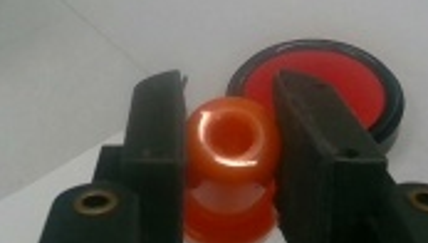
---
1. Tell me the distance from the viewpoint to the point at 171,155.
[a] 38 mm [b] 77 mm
b
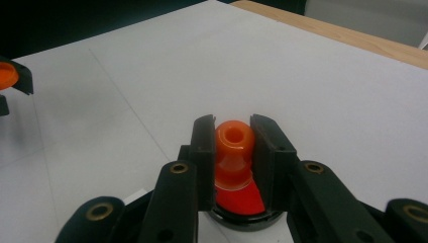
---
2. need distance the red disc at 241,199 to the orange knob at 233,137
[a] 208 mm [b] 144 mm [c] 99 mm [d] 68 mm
d
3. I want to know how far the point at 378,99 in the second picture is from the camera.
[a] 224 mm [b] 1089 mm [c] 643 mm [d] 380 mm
a
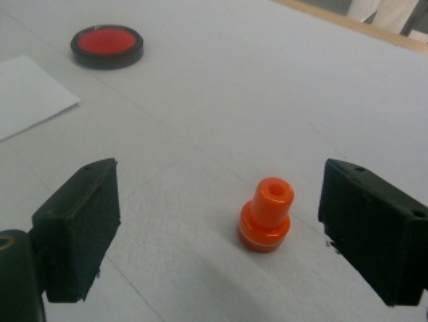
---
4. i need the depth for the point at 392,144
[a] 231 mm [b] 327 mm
a
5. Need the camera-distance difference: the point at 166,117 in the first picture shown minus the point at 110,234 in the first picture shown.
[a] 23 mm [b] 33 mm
a
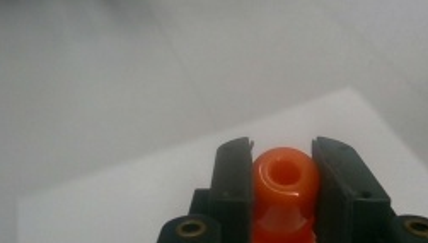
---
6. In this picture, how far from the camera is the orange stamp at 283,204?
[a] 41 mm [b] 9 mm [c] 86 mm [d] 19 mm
c
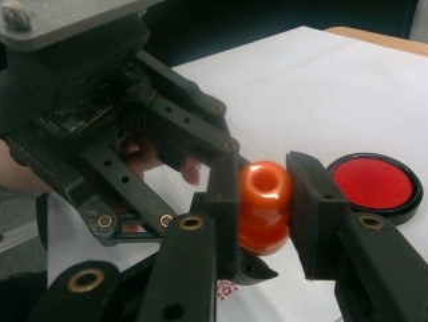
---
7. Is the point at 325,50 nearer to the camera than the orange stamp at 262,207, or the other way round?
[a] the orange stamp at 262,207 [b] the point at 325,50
a
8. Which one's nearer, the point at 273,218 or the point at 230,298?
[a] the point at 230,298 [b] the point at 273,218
b
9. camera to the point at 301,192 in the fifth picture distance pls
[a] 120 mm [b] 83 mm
b
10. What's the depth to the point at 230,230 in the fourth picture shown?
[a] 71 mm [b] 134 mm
a
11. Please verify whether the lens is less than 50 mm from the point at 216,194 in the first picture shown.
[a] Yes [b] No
b
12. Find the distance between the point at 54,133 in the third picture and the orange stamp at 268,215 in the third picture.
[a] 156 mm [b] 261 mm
a
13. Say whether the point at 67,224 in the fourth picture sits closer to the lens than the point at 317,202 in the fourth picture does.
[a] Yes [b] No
b
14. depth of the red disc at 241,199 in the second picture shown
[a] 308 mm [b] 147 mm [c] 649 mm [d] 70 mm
b
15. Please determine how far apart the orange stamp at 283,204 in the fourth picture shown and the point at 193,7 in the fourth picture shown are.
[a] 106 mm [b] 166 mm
b
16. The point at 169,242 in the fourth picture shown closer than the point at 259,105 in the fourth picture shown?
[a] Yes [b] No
a
